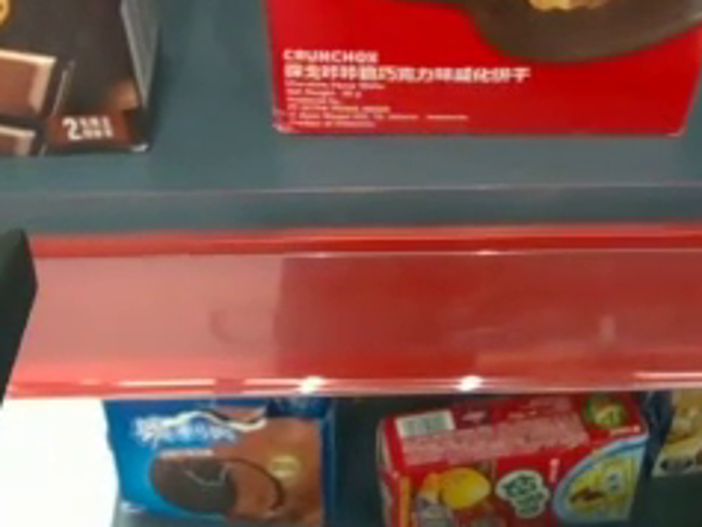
How far away does the surface at (125, 152) sit from the point where this was shot?
A: 4.8 centimetres B: 47.2 centimetres C: 10.2 centimetres D: 22.0 centimetres
Answer:
D
The surface at (66, 13) — depth?
A: 6.0 centimetres B: 10.9 centimetres C: 19.5 centimetres
Answer:
C
Distance of the surface at (84, 170) from the lens?
A: 33.8 centimetres B: 21.7 centimetres C: 52.8 centimetres D: 13.9 centimetres
Answer:
B
Give the depth of the surface at (688, 81) relative to the camera.
A: 35.0 centimetres B: 21.0 centimetres
Answer:
B
